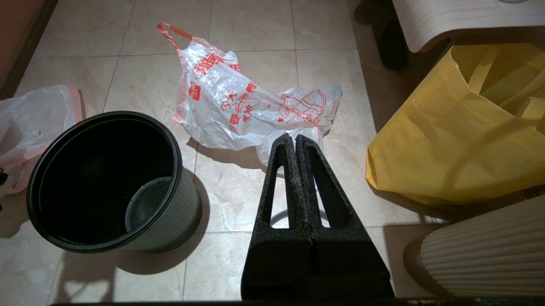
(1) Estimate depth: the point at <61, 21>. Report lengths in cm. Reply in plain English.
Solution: It's roughly 96.0 centimetres from the lens.
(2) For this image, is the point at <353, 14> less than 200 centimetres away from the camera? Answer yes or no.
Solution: Yes.
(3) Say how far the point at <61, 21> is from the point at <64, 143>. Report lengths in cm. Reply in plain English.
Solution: I get 73.8 centimetres.
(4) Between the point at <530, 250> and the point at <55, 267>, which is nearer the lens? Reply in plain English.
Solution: The point at <530, 250> is nearer the lens.
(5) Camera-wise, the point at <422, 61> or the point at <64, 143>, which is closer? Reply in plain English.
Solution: The point at <64, 143>, I think.
